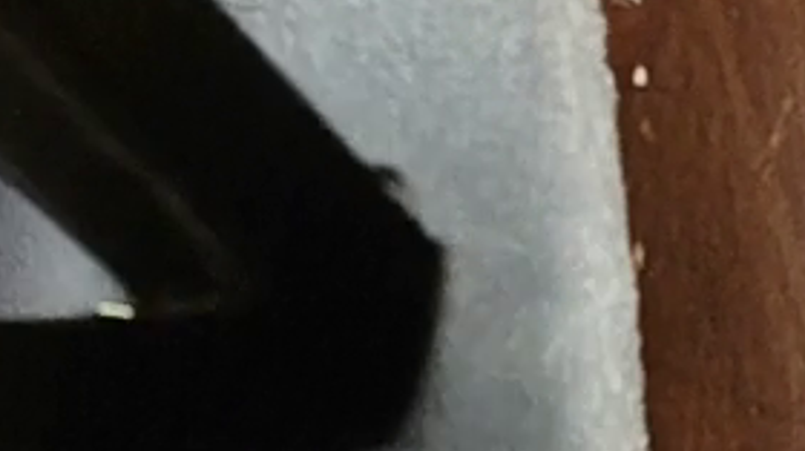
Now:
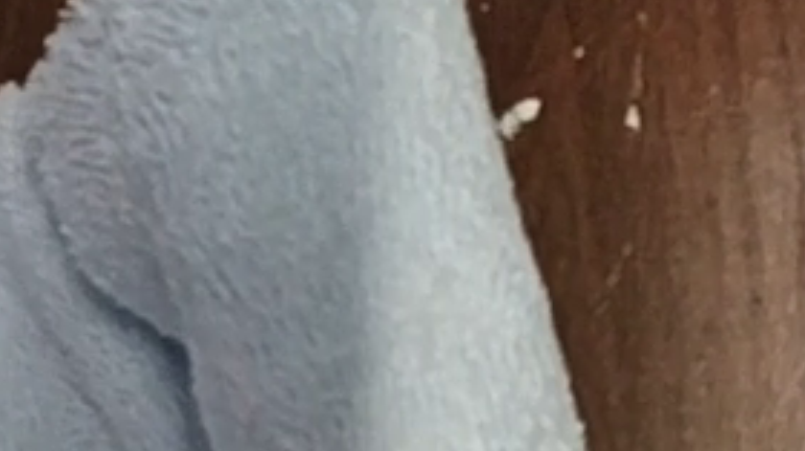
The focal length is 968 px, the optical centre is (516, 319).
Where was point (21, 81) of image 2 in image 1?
hidden
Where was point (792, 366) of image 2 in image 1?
out of view
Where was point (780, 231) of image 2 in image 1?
out of view
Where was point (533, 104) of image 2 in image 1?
out of view
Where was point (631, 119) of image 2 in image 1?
out of view
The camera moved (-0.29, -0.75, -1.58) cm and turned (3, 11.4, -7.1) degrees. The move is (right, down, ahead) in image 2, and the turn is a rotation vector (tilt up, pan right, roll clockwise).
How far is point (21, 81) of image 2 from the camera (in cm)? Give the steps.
Same point in image 1: hidden, so can't triangulate
Estimated depth ≈ 14.2 cm
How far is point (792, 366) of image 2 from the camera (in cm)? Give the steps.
Same point in image 1: out of view, so can't triangulate
Estimated depth ≈ 13.0 cm
